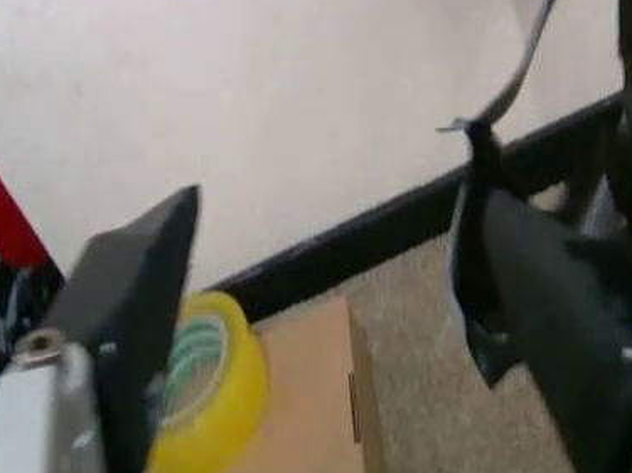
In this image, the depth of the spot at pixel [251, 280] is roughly 574 mm.
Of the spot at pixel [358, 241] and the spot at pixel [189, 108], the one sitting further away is the spot at pixel [358, 241].
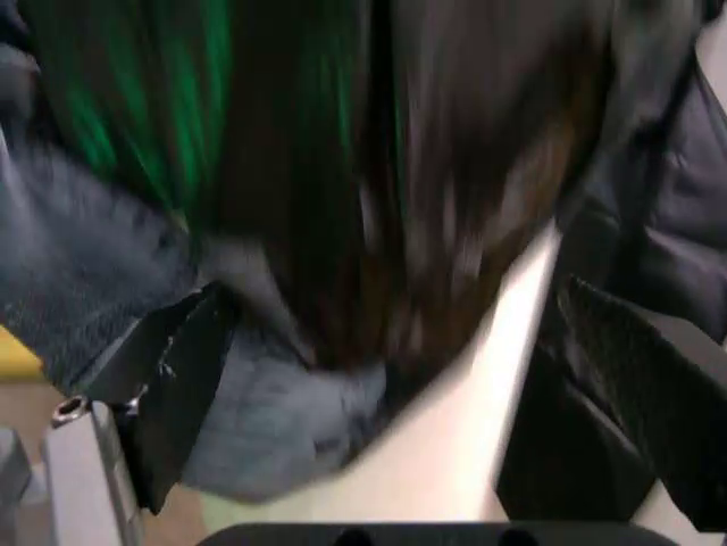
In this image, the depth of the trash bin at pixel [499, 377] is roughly 356 mm.
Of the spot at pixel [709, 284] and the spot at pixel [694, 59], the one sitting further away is the spot at pixel [694, 59].
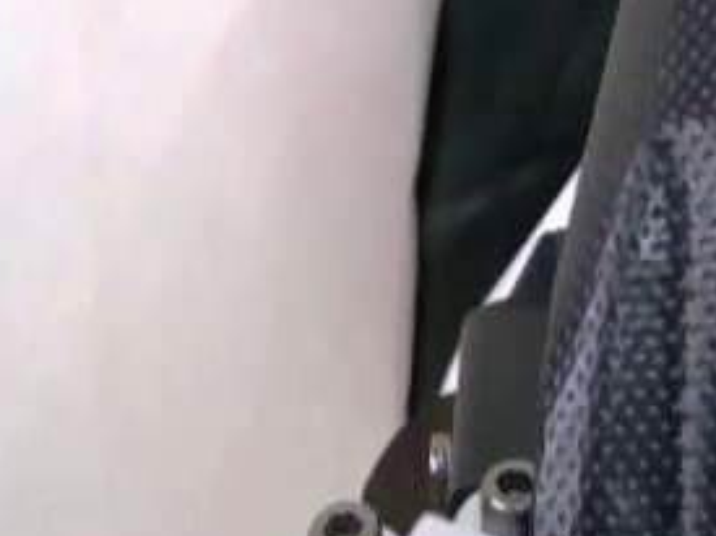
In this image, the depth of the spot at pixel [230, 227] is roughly 388 mm.
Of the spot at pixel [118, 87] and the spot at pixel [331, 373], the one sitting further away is the spot at pixel [331, 373].
